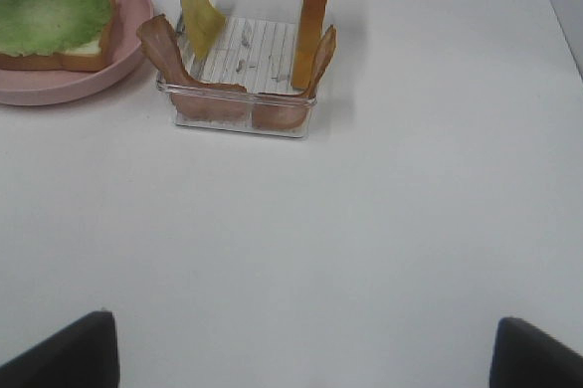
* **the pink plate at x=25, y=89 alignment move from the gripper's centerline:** Left by 9.0 inches; up by 1.0 inches
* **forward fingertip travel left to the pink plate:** 13.1 inches
